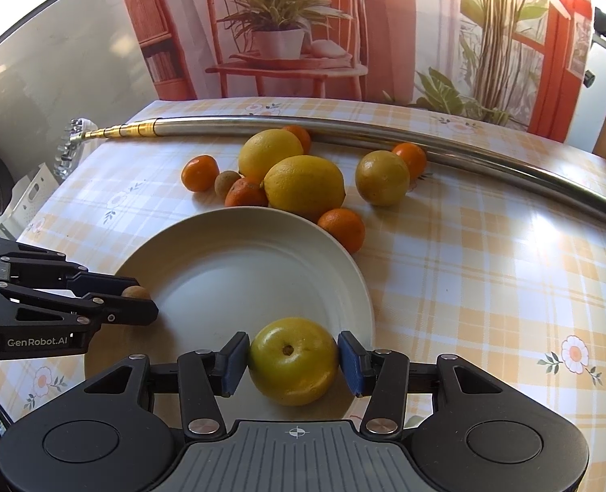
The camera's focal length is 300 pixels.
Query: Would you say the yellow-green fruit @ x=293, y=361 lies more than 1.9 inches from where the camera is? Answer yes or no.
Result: Yes
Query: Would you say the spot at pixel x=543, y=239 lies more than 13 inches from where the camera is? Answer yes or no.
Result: No
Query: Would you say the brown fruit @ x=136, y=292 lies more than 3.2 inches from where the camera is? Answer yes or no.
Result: Yes
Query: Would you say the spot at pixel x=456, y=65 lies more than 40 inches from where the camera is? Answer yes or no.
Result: No
